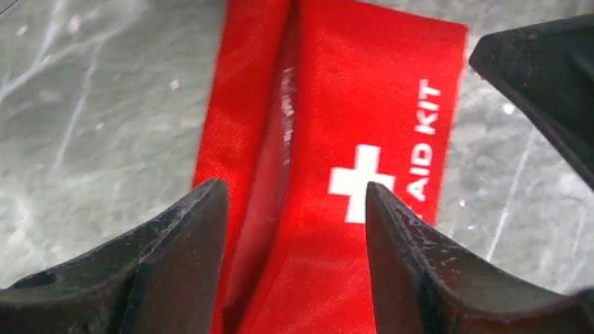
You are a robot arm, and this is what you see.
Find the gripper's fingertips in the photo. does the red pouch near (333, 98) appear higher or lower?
The red pouch near (333, 98) is higher in the photo.
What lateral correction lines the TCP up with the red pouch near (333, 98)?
It's 0.006 m right.
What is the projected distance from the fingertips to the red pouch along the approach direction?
About 0.078 m, forward only.
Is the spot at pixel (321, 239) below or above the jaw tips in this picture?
The spot at pixel (321, 239) appears below the jaw tips in the picture.
